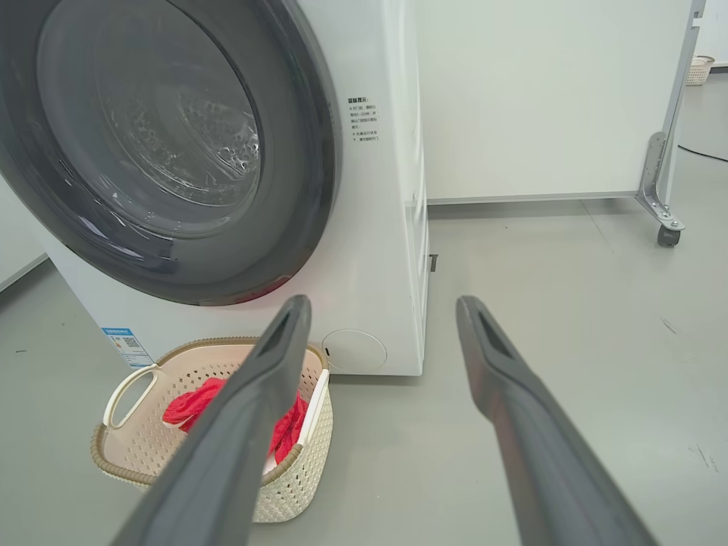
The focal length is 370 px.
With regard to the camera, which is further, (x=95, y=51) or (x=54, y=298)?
(x=54, y=298)

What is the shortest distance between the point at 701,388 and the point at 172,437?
0.840 m

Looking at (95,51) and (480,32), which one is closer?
(95,51)

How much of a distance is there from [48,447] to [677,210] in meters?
1.582

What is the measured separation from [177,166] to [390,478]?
52.6 cm

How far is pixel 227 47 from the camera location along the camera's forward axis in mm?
368

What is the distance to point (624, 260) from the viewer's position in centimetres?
87.5

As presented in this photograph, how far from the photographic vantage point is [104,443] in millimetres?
448

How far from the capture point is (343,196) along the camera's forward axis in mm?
464

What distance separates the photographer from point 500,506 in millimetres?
462

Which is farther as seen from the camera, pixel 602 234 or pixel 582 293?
pixel 602 234

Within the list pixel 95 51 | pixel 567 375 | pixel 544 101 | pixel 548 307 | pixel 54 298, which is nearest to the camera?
pixel 95 51

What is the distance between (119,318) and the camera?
2.155 feet

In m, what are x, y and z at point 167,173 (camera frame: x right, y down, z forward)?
(-0.271, -0.138, 0.526)

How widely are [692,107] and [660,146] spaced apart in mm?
1345

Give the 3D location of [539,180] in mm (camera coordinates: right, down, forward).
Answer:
(472, -250, 1015)

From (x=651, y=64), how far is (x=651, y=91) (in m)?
0.058

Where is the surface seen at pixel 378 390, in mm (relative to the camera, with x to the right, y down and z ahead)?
(26, 208, 654)

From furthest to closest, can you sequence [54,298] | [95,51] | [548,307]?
1. [54,298]
2. [548,307]
3. [95,51]

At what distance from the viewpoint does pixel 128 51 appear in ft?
1.458

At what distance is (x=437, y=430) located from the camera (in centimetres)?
57.0

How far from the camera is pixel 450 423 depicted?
1.900 feet

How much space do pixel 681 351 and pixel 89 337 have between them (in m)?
1.265
